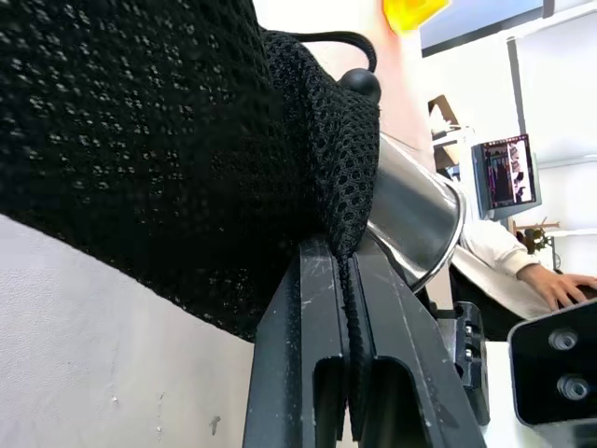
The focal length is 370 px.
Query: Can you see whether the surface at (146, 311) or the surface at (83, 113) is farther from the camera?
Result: the surface at (146, 311)
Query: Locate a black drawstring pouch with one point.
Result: (140, 140)
